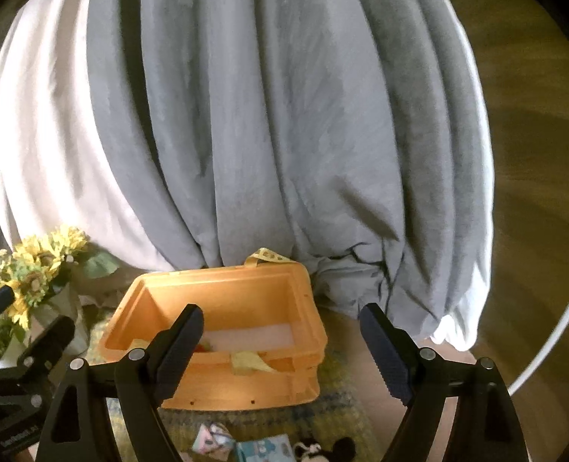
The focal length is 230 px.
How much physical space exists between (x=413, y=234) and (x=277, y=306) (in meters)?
0.27

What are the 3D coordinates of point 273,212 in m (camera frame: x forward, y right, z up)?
(0.390, -0.018, 0.031)

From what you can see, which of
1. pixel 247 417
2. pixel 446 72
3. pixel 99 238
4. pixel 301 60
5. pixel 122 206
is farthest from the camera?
pixel 122 206

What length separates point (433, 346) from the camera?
1.132 feet

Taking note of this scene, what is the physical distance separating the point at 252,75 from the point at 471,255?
42.3 centimetres

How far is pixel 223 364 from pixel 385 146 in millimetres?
336

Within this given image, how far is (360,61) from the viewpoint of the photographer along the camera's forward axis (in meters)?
0.24

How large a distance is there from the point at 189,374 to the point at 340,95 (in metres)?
0.41

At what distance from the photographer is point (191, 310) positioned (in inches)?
3.75

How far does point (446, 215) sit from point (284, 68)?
1.104ft

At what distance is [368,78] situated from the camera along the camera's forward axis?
0.817ft

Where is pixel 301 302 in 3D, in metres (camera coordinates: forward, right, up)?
(0.305, 0.024, -0.096)

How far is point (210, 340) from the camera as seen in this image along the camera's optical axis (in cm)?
39.2

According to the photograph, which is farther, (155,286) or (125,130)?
(155,286)

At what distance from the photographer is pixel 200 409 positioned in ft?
0.83

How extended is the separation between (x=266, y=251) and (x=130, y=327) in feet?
0.83

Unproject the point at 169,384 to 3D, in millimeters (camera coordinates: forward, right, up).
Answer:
(62, -41, -54)

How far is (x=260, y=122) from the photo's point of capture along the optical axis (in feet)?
1.04

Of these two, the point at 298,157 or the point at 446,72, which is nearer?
the point at 446,72

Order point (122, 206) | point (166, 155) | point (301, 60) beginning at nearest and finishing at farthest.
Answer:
point (301, 60), point (166, 155), point (122, 206)

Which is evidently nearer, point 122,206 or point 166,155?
point 166,155

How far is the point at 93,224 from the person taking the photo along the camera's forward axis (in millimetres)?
378

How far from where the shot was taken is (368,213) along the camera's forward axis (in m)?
0.36
